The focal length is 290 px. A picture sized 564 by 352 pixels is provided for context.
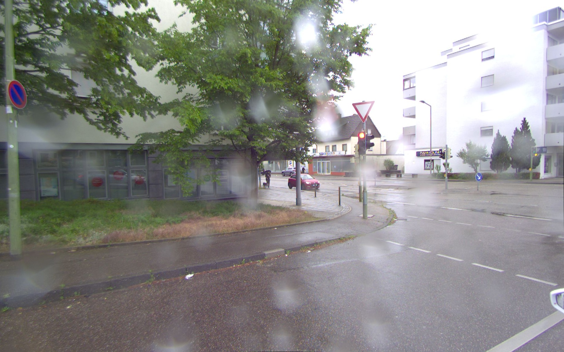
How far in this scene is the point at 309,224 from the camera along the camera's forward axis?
28.4 ft

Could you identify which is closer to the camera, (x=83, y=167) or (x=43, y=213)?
(x=43, y=213)

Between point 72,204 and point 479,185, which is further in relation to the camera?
point 479,185

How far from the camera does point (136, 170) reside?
442 inches

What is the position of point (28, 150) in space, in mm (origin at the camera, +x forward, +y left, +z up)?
(9241, 8177, 859)

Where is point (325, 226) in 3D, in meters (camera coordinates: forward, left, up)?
(8.55, -1.21, -1.38)

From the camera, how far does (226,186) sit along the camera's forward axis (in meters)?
13.3

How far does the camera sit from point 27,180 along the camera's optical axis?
9.22 m

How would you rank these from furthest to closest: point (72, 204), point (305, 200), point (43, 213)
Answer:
point (305, 200) > point (72, 204) > point (43, 213)

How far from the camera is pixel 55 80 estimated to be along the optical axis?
572 cm

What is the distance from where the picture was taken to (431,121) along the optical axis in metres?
40.8

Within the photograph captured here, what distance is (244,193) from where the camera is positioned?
13395 mm

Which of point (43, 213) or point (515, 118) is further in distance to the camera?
point (515, 118)

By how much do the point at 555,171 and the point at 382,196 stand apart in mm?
26259

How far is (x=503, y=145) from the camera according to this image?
94.4ft

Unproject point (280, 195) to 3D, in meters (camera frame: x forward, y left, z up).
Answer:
(19.18, 0.26, -1.10)

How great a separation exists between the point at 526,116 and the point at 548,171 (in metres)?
6.99

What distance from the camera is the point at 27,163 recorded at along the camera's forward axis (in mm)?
9211

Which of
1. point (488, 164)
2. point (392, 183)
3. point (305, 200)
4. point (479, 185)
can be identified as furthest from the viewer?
point (488, 164)

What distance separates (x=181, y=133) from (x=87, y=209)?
3414 millimetres

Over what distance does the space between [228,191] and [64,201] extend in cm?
598

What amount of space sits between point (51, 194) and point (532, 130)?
127ft

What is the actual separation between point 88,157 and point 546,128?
4021 centimetres
